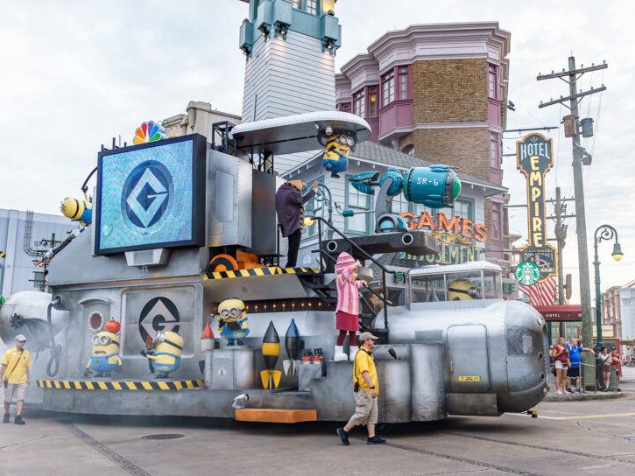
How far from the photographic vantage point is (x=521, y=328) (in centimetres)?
912

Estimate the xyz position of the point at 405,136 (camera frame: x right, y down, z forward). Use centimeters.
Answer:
(530, -609, 3668)

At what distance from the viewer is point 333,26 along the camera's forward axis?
31911 mm

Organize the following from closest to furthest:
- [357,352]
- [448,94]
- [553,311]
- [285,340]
[357,352] < [285,340] < [553,311] < [448,94]

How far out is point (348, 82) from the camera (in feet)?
139

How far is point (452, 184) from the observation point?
36.1 feet

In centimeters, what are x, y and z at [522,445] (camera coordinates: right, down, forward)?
(281, 285, 820)

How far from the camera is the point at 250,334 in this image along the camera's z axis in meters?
11.3

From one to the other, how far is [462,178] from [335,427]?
23471 millimetres

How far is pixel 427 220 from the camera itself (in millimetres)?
28920

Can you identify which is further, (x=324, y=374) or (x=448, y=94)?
(x=448, y=94)

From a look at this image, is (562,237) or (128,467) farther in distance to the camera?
(562,237)

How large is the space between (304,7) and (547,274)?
1975 centimetres

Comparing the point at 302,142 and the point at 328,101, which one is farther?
the point at 328,101

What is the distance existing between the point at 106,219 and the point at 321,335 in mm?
5241

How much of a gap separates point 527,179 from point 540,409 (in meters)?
24.4

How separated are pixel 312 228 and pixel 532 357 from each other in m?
19.3

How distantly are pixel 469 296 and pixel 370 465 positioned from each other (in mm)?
4465

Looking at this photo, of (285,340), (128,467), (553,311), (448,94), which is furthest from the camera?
(448,94)

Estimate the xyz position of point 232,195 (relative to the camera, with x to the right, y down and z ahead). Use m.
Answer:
(-1.59, -0.79, 11.56)

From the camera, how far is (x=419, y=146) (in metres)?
35.3

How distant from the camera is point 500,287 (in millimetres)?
10614

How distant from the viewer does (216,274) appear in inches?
436
